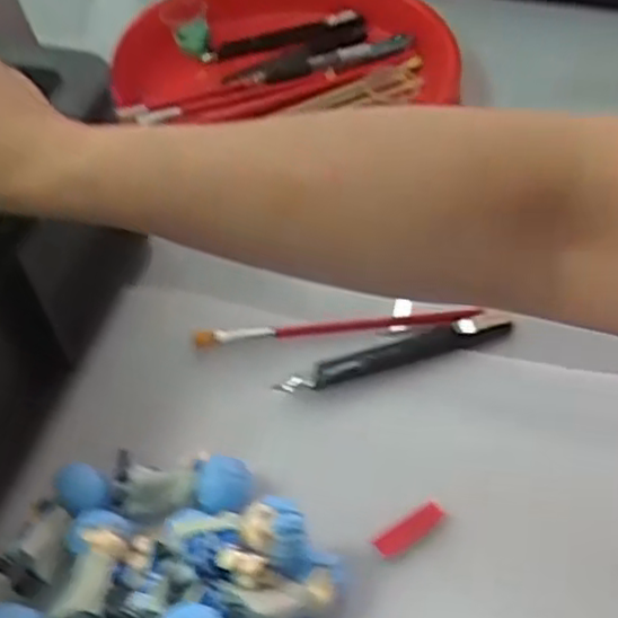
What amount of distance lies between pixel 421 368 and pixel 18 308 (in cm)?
20.8

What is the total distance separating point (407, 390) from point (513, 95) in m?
0.52

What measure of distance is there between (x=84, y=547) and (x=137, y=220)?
14.5cm

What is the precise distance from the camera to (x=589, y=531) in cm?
36.2

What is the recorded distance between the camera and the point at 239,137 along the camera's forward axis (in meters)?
0.31

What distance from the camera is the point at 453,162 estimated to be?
27.3cm

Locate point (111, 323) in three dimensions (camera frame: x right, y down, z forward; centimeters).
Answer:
(-11.2, 0.8, 45.3)

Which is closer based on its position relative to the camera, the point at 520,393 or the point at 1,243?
the point at 1,243

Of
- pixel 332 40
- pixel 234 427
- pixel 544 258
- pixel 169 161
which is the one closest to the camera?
pixel 544 258

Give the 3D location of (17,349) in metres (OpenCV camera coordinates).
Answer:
(-0.146, 0.021, 0.401)

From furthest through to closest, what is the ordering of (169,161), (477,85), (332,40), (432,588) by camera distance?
(477,85) > (332,40) > (432,588) > (169,161)

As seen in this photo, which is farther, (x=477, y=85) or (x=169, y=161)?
(x=477, y=85)

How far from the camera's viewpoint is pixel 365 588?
34.4 centimetres

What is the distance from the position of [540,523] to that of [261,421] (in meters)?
0.15

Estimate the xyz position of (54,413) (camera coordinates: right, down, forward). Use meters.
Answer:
(-0.135, 0.056, 0.420)

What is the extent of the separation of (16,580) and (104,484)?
0.06 meters

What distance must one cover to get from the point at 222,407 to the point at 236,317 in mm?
72

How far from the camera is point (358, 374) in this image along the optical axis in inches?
16.54

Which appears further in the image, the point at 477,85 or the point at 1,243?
the point at 477,85

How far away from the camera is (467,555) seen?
0.36 metres

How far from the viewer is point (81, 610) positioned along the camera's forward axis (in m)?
0.32

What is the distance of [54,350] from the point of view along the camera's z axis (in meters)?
0.41

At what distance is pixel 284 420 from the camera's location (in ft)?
1.36
